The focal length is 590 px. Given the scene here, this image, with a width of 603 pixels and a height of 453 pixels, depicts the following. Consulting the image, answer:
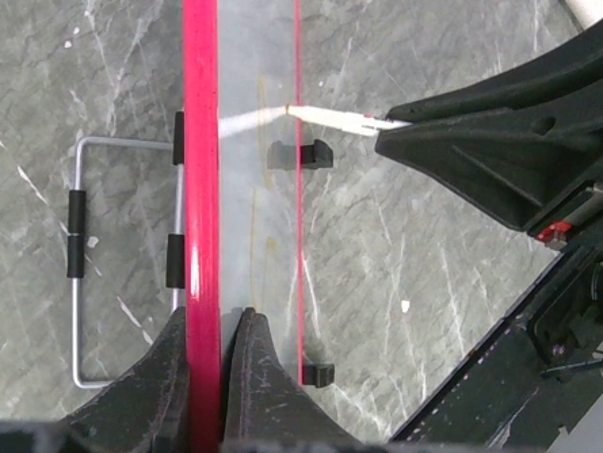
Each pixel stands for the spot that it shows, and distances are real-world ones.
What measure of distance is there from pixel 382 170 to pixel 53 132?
0.797 feet

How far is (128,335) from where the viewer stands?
14.06 inches

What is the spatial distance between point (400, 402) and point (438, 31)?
0.300 m

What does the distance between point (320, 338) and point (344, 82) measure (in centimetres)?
19.2

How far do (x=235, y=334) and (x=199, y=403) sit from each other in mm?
32

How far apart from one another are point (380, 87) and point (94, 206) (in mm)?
239

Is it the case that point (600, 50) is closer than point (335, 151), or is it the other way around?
point (600, 50)

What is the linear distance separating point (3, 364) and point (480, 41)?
0.448 m

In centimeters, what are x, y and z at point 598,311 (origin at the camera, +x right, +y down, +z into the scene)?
(26.8, 7.8, 55.2)

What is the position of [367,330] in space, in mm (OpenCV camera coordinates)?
(49, 79, 447)

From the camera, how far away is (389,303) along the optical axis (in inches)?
18.03

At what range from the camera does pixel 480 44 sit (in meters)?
0.520

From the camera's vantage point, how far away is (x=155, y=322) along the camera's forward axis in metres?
0.366

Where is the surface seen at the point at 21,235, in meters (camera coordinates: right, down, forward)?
(-0.165, 0.005, 0.330)

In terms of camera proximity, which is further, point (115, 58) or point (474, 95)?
point (115, 58)

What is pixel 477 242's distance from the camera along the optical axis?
0.506 metres

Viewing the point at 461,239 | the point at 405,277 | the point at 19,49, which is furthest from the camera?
the point at 461,239

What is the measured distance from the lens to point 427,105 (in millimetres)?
281

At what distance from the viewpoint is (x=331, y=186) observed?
1.437 ft

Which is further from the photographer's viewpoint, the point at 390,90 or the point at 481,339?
the point at 481,339

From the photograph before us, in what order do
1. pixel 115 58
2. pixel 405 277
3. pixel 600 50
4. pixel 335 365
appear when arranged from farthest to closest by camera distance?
pixel 405 277 → pixel 335 365 → pixel 115 58 → pixel 600 50

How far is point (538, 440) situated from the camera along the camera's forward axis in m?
0.523

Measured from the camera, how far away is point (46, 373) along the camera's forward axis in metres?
0.331
